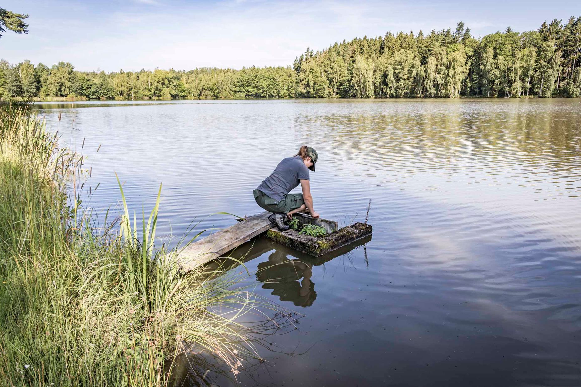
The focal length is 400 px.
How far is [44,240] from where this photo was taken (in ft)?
11.7

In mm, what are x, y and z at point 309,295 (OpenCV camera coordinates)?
(236, 1235, 4831)

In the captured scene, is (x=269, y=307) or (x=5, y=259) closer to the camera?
(x=5, y=259)

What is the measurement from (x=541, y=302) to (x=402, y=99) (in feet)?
248

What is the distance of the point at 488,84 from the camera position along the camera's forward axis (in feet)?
249

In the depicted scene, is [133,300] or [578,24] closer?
[133,300]

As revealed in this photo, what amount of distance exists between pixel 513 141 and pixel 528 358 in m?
16.9

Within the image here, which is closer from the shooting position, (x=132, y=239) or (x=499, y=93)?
(x=132, y=239)

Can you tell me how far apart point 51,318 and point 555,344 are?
431 centimetres

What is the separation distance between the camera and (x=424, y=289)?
4.84 metres

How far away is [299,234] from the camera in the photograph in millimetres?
6437

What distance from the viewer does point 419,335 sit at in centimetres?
391

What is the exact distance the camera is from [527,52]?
72776mm

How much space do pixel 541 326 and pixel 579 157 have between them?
12.4 metres

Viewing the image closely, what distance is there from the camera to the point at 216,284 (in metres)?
4.28

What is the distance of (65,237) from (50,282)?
0.81 m

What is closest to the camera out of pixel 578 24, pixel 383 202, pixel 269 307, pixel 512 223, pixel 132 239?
pixel 132 239

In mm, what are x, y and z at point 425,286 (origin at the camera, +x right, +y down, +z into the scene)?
(1670, 1147, 4931)

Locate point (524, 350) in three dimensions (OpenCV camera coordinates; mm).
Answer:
(2147, 1440, 3652)

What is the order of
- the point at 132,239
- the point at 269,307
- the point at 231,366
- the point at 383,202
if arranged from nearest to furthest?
the point at 231,366
the point at 132,239
the point at 269,307
the point at 383,202

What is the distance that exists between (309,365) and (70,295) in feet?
6.85

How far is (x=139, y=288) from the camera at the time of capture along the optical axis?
3.45 m

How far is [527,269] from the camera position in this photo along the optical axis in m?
5.35
